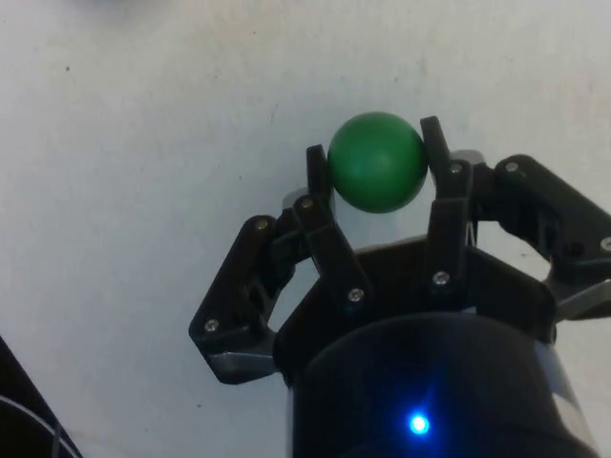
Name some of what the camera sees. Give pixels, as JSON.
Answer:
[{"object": "ball", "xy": [379, 161]}]

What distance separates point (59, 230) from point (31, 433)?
286 millimetres

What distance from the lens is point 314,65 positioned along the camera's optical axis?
1.197 ft

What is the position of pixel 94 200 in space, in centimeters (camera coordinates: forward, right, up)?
(44.1, -16.0, 2.9)

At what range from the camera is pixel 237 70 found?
37.2cm

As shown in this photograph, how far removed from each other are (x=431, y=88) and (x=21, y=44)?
26.5cm

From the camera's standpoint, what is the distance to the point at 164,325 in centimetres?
50.3

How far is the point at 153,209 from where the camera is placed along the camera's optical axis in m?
0.439

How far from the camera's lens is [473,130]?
375 mm

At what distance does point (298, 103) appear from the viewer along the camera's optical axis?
38.0cm

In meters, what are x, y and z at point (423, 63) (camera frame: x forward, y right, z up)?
(0.356, 0.071, 0.107)

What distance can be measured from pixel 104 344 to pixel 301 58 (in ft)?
1.042

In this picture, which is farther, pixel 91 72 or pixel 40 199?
pixel 40 199

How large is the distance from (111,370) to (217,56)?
0.319 meters

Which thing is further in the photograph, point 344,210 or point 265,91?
point 344,210

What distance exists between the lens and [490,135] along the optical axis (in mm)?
376

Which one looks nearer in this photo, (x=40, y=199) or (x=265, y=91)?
(x=265, y=91)

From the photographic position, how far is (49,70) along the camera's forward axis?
388mm
